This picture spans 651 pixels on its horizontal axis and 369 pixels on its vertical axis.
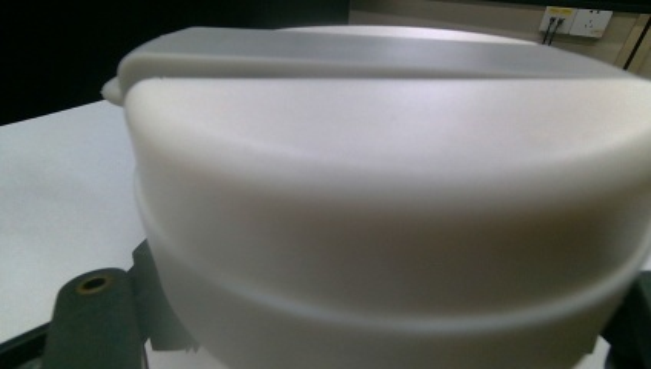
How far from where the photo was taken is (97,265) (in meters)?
0.187

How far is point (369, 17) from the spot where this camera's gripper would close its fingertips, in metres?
1.351

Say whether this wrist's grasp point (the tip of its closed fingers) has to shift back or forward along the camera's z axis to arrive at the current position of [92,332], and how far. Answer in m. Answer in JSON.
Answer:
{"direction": "back", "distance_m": 0.061}

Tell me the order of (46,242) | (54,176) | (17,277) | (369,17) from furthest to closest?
(369,17), (54,176), (46,242), (17,277)

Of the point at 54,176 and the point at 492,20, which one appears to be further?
the point at 492,20

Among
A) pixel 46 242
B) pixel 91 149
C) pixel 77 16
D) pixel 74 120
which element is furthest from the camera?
pixel 77 16

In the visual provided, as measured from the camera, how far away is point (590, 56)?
1078 mm

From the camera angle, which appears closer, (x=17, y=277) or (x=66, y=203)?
(x=17, y=277)

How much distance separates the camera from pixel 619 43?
102.7cm

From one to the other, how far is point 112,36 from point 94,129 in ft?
1.776

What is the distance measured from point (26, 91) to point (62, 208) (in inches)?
23.82

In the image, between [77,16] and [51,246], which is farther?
[77,16]

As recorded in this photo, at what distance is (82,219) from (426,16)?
1292 millimetres

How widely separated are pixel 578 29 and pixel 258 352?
137.9cm

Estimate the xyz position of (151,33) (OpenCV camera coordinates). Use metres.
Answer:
(-0.411, -0.357, 0.783)

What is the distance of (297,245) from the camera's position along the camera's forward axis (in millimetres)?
52

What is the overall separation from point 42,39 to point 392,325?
861 mm

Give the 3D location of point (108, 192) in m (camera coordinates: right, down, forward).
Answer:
(-0.158, 0.006, 0.242)

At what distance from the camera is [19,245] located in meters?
0.199

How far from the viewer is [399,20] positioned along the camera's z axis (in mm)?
1252

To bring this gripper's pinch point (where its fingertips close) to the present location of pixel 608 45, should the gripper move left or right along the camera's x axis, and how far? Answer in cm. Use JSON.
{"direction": "right", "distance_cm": 88.1}

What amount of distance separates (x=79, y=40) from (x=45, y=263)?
2.278 ft

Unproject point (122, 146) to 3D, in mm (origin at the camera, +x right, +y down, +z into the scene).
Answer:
(-182, -33, 298)

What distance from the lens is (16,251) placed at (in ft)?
0.642

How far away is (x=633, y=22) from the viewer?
0.988 meters

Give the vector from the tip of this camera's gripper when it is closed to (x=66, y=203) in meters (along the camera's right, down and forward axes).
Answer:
(-0.190, 0.007, 0.119)

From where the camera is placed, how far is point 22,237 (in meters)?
0.204
